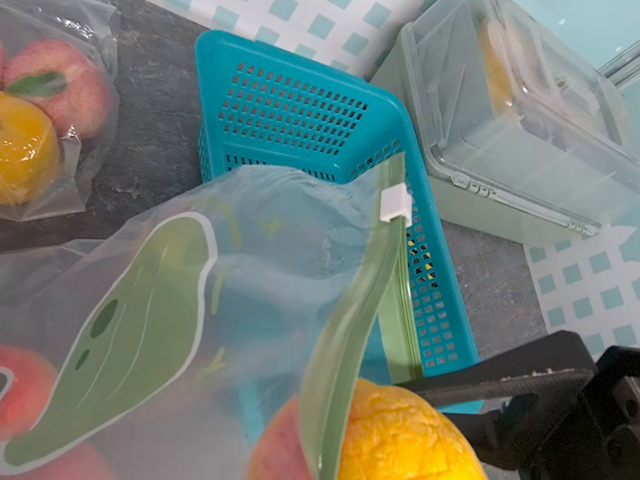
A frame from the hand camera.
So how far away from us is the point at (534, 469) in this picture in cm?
18.0 cm
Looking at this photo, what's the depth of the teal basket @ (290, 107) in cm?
49.0 cm
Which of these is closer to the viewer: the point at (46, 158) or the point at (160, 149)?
the point at (46, 158)
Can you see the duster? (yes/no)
no
